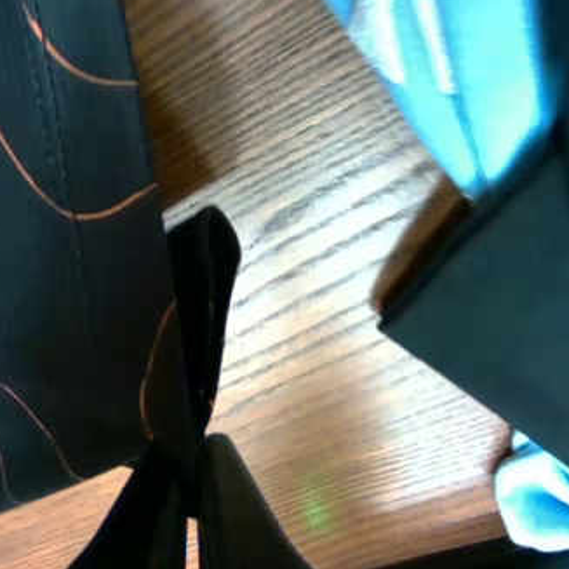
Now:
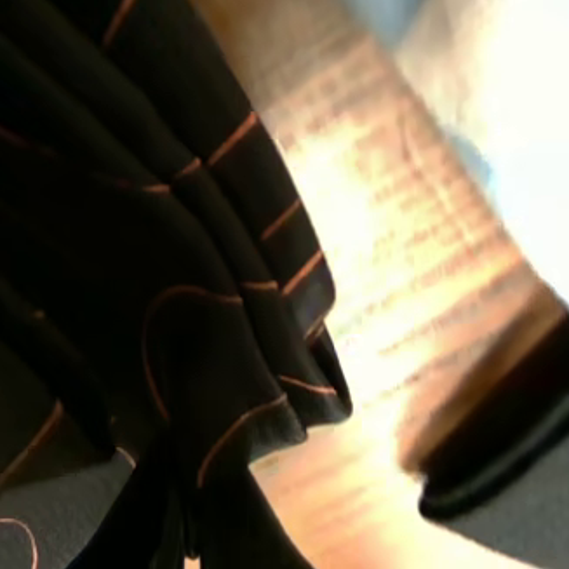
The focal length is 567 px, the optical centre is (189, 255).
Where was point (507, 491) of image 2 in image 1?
[418, 301]
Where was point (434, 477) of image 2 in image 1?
[386, 313]
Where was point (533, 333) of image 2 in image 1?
[441, 206]
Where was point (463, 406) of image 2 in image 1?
[402, 255]
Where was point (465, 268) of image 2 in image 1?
[395, 153]
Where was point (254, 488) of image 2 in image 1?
on the gripper
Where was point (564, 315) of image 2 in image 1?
[459, 196]
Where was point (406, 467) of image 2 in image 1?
[367, 299]
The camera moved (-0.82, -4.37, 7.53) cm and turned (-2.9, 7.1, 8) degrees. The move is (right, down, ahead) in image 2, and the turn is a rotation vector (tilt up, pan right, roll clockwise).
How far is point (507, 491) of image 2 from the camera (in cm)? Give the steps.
Match in image 1: (418, 301)
Lens distortion: small
With the camera's turn undone = (418, 301) rotated by (2.9, -7.1, -8) degrees = (342, 245)
Disparity in y = 245 - 491 = -246 px
Pixels from centre = 245 - 255 = -10 px
Depth = (focal length * move down - pixels from centre * move ahead) / disparity = (567 * (-4.37) - (-10) * 7.53) / (-246) = (-2477.79 - (-75.3)) / (-246) = -2402.49 / (-246) = 9.8 cm
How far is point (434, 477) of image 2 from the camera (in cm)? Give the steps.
Match in image 1: (386, 313)
Lens distortion: small
With the camera's turn undone = (386, 313) rotated by (2.9, -7.1, -8) degrees = (314, 261)
Disparity in y = 261 - 477 = -216 px
Pixels from centre = 261 - 255 = 6 px
Depth = (focal length * move down - pixels from centre * move ahead) / disparity = (567 * (-4.37) - 6 * 7.53) / (-216) = (-2477.79 - 45.18) / (-216) = -2522.97 / (-216) = 11.7 cm
